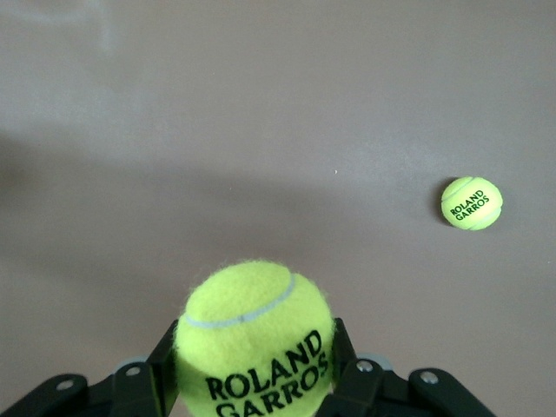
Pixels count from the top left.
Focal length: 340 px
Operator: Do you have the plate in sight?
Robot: nope
Operator: Point to a ball, then give the depth in centimetres. If it isn't there, say "not visible".
Robot: (254,334), 11.4 cm
Operator: What's the range from the camera to the spot at pixel (77,321)?
Robot: 58.6 cm
